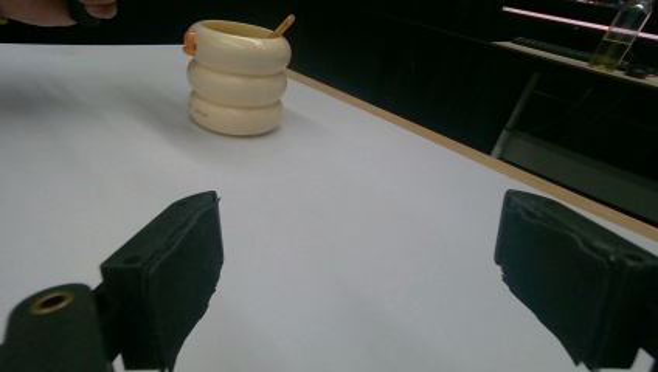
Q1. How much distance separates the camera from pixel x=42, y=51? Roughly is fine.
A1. 457 millimeters.

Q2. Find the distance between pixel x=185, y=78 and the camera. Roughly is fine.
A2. 479 millimeters.

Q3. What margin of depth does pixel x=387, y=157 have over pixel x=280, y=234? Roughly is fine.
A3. 146 millimeters.

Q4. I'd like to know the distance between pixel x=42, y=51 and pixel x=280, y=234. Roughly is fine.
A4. 469 millimeters.

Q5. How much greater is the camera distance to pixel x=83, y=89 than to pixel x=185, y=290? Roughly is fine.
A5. 311 millimeters.

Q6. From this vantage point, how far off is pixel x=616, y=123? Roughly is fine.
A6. 1420 millimeters.

